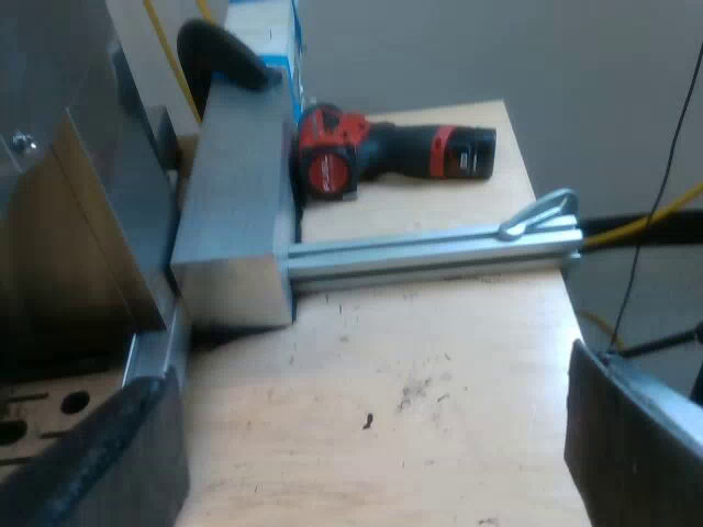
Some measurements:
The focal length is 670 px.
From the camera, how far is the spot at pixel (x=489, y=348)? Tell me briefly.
19.8 inches or so.

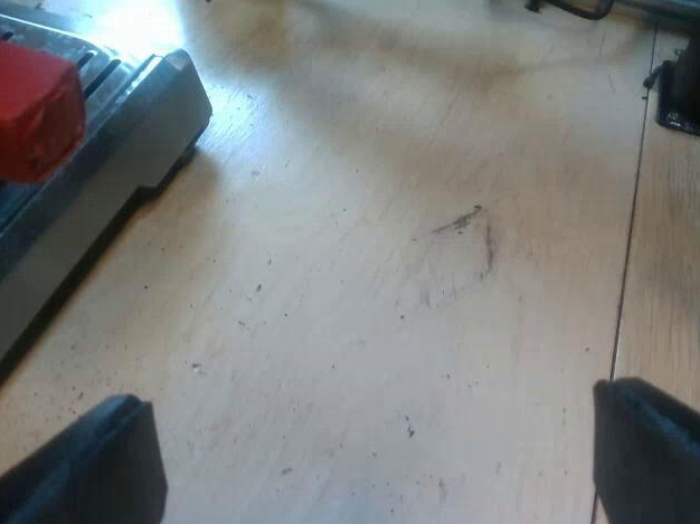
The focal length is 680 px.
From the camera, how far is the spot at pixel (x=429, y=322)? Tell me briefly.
13.1 inches or so.

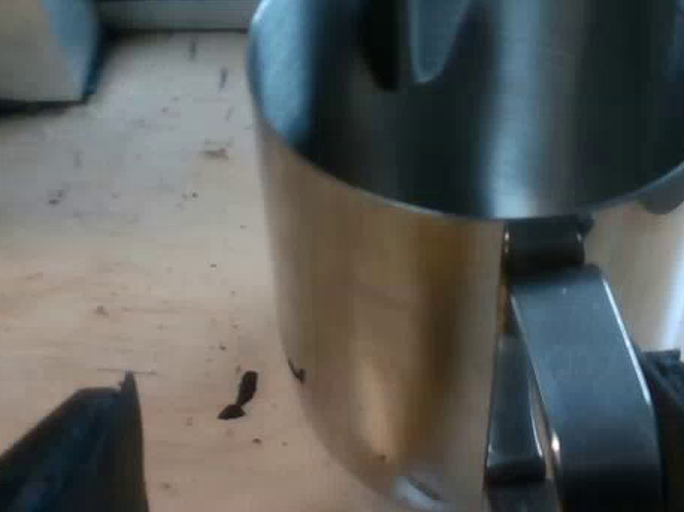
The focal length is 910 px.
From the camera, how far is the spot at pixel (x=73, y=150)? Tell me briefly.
10.4 inches or so.

